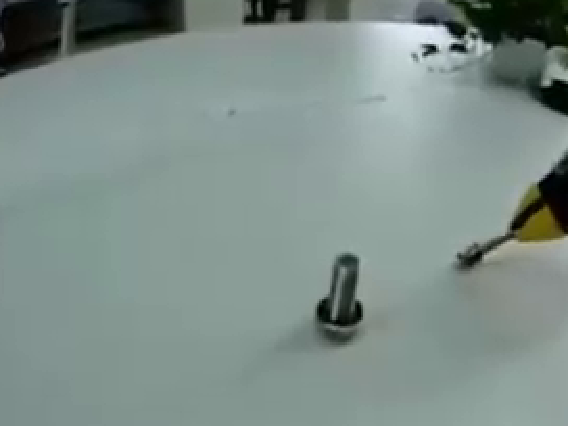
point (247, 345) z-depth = 315mm
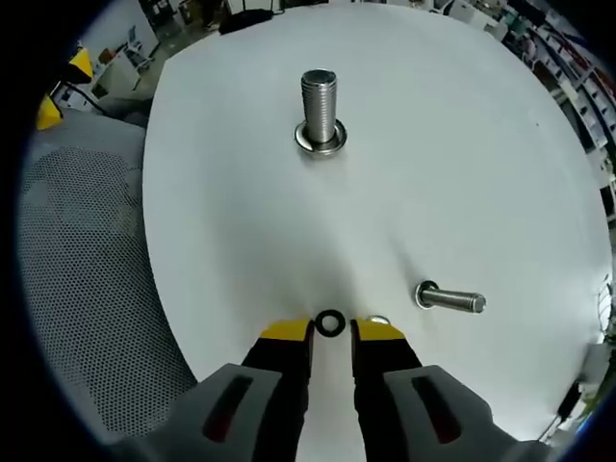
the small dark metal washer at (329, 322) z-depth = 126mm
